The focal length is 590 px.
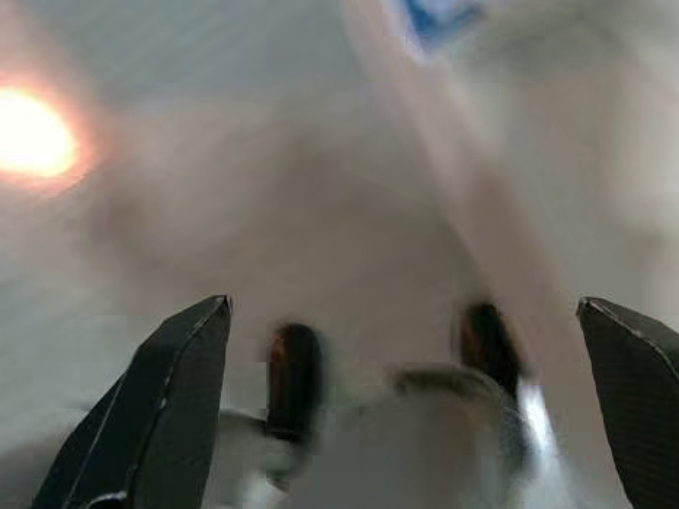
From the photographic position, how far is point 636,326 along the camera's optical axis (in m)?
0.093

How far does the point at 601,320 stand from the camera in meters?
0.102

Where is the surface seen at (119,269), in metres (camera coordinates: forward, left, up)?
(0.805, 0.297, -0.020)

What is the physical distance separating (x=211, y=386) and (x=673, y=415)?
71 millimetres

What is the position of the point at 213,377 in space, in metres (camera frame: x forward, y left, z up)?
(0.102, 0.022, -0.021)

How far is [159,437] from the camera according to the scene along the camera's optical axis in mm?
77

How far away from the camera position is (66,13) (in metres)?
0.828

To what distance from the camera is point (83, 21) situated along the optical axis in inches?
32.38

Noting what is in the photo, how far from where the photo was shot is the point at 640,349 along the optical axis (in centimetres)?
8.9

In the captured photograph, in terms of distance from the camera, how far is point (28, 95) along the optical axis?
2.744 ft

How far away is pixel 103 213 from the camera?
0.814 meters

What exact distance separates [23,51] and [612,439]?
3.110ft

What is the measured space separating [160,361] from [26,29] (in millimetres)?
926

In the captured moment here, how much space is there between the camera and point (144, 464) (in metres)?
0.073

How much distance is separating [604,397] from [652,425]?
16mm

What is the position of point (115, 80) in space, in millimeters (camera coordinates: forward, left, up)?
(813, 308, 240)
